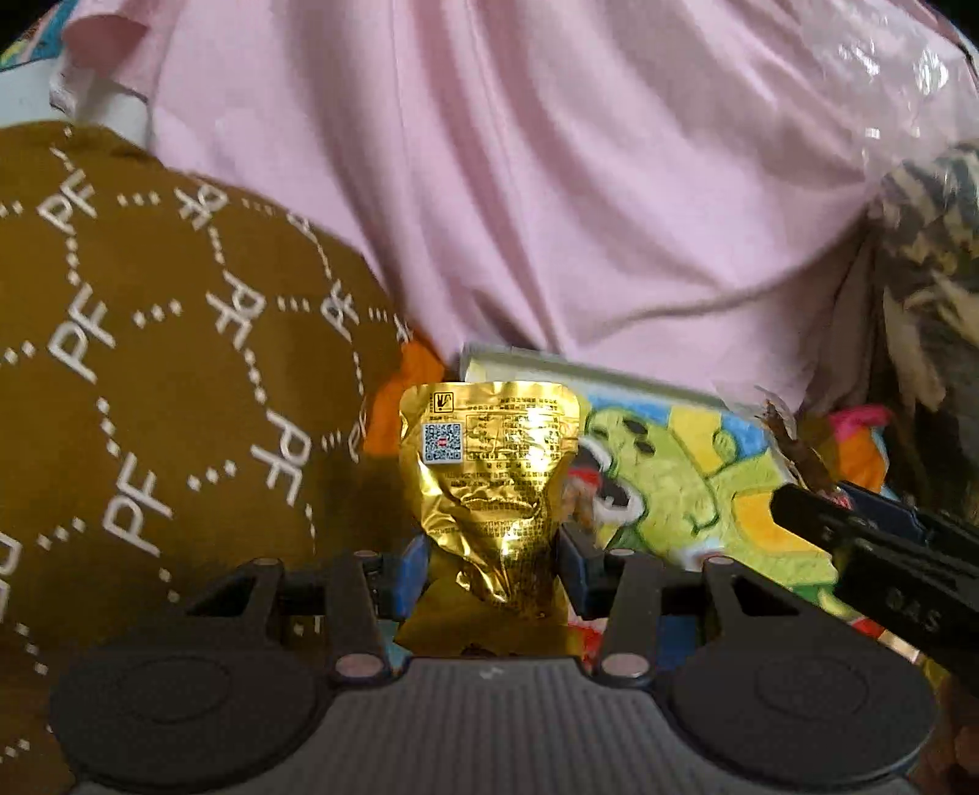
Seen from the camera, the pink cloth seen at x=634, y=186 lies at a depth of 32.3 cm.
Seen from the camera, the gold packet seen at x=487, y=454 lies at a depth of 14.6 cm.
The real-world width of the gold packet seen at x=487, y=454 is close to 4.9 cm.
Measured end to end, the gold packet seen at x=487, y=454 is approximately 7.2 cm.
